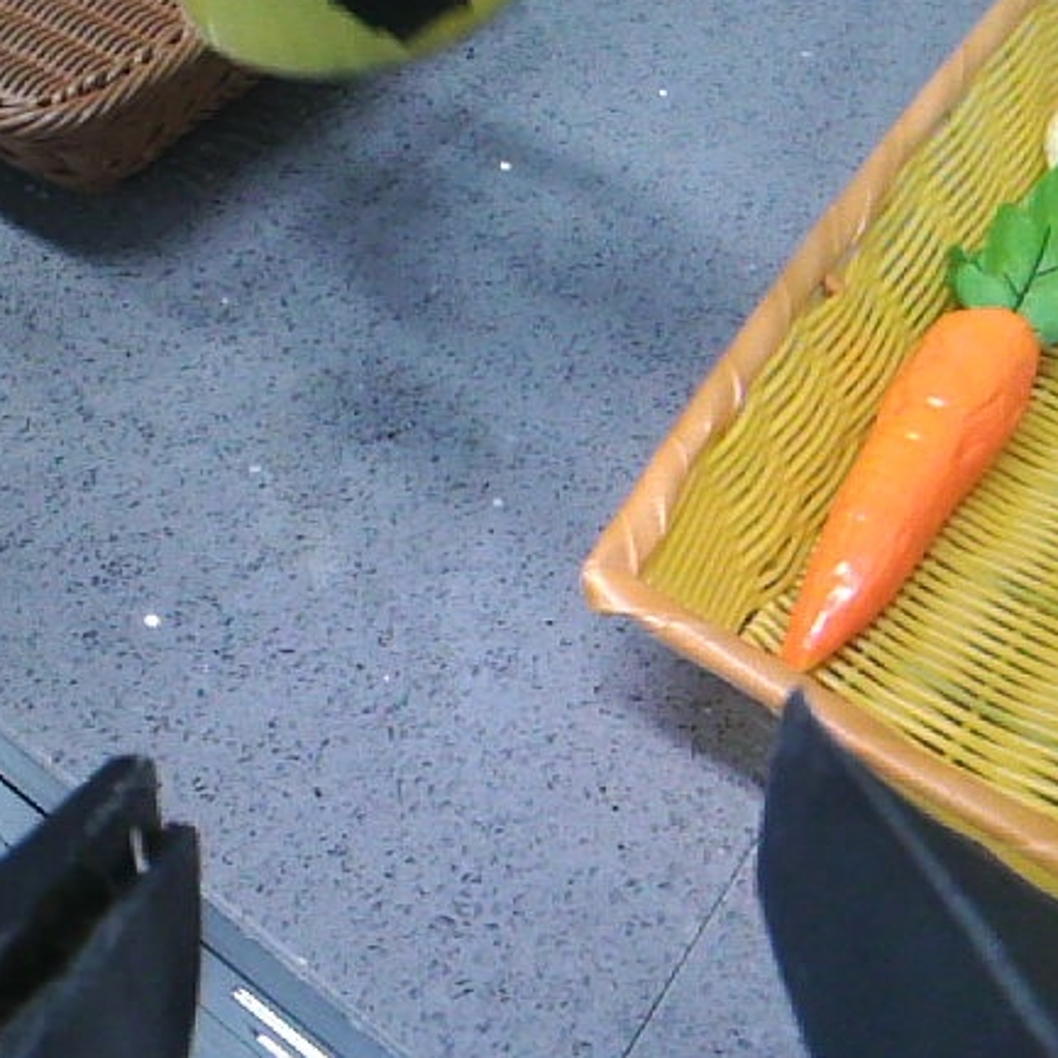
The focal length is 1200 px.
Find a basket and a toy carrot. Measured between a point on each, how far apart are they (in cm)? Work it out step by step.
Basket: at (1044, 690), depth ≈ 34.1 cm
Toy carrot: at (956, 399), depth ≈ 36.0 cm
Gap across the image ≈ 8.5 cm
Depth gap = 36.0 - 34.1 = 1.9 cm
Distance = √(gap across the image² + depth gap²) = √(8.5² + 1.9²) = 8.7 cm
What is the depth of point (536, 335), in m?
0.431
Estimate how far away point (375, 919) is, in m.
0.308
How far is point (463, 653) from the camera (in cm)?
35.4
